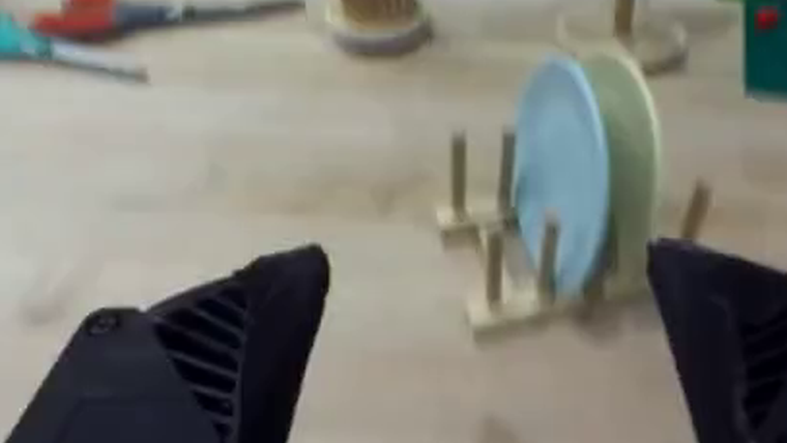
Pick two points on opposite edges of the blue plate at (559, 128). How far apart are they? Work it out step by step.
True span ≈ 10.9 cm
Edge pixels: (561, 57), (561, 295)
Apparent span = 295 − 57 = 238 px
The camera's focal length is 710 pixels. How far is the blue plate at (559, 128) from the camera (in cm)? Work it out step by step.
Distance = focal length × true span ÷ apparent span = 710 × 10.9 ÷ 238 = 32.5 cm
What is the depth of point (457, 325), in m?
0.353
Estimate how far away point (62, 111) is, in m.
0.483
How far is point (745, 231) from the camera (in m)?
0.403
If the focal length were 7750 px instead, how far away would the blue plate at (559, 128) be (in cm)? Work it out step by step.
Distance = focal length × true span ÷ apparent span = 7750 × 10.9 ÷ 238 = 354.9 cm
